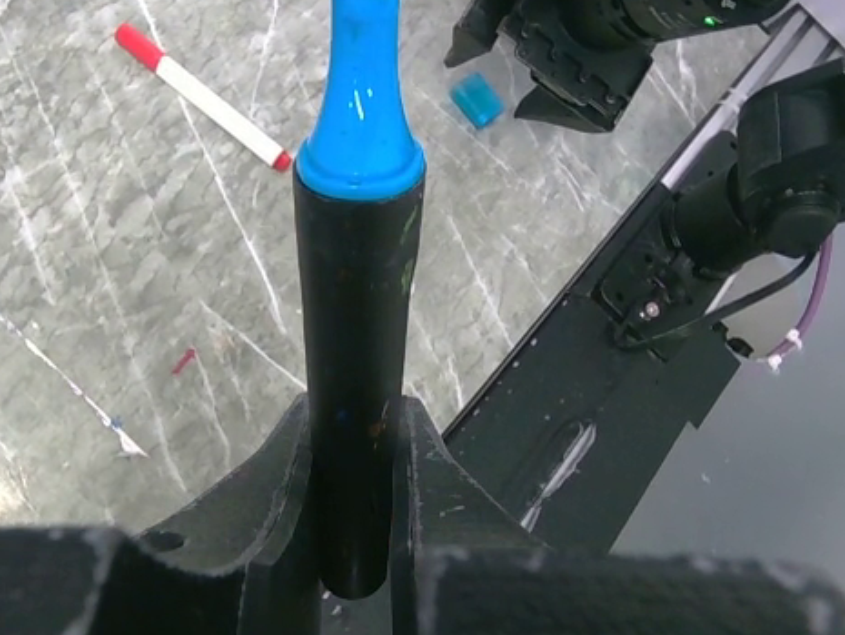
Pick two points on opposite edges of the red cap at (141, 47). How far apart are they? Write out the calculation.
Actual size ≈ 2.8 cm
Edges: (119, 30), (157, 60)
Size in the image = √((157 - 119)² + (60 - 30)²) = 48 px
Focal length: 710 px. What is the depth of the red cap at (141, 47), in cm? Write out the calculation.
Depth = focal length × actual size / size in the image = 710 × 2.8 / 48 = 41.4 cm
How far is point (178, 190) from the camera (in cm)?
39.8
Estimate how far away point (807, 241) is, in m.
0.395
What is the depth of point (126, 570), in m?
0.040
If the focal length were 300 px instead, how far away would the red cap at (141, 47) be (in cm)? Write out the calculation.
Depth = focal length × actual size / size in the image = 300 × 2.8 / 48 = 17.5 cm
